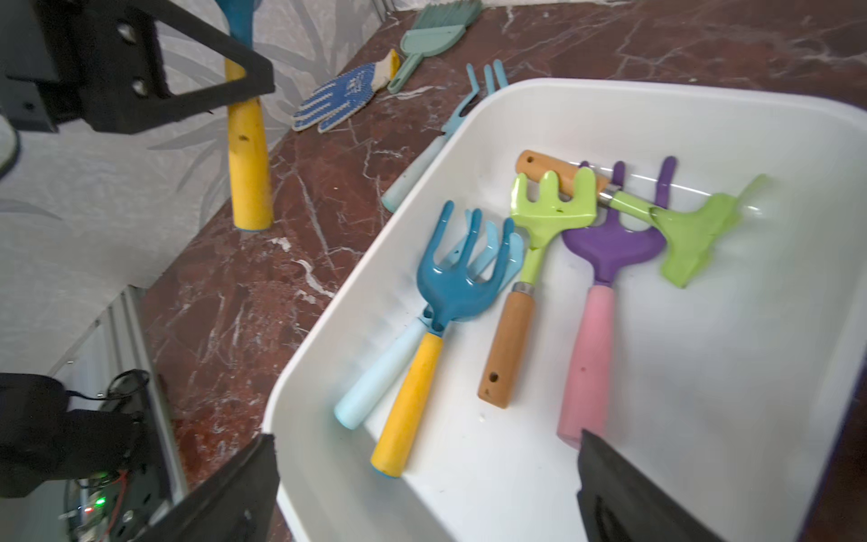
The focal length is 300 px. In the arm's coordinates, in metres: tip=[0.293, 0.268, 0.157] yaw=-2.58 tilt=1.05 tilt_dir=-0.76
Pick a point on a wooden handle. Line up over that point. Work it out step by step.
Wooden handle: pixel (516, 319)
Spot straight below the gripper: (507, 458)
Gap right in the image ≈ 0.021 m
Gap up in the image ≈ 0.084 m
Image right, in the arm's axes = (cos(yaw), sin(yaw)) = (cos(-2.58), sin(-2.58)) = (-0.846, -0.533)
Image up, in the arm's axes = (-sin(yaw), cos(yaw)) = (0.533, -0.846)
Move = gap right × image right + gap up × image up = 0.021 × (-0.846, -0.533) + 0.084 × (0.533, -0.846) = (0.027, -0.082) m
Target = tip + move = (0.293, 0.268) + (0.027, -0.082) = (0.320, 0.186) m
Length of the move = √(0.027² + (-0.082)²) = 0.086 m
Lined up before the move (within 0.02 m)? 0.086 ≥ 0.02, so no
